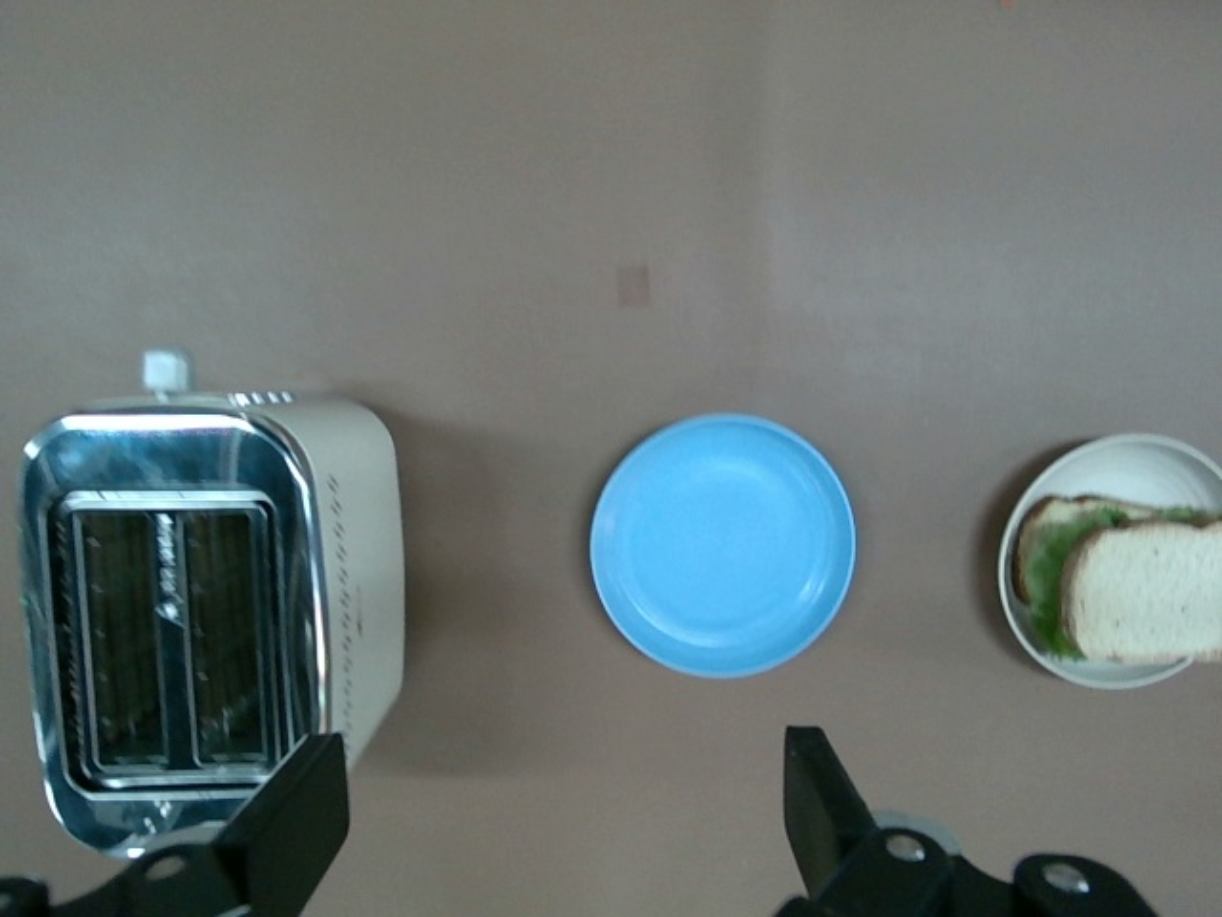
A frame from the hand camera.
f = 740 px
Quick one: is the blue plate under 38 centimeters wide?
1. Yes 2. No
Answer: 1.
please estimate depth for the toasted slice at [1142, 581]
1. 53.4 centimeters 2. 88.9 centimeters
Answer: 1.
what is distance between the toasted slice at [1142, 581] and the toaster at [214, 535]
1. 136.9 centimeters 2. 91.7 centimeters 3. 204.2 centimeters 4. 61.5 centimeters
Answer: 4.
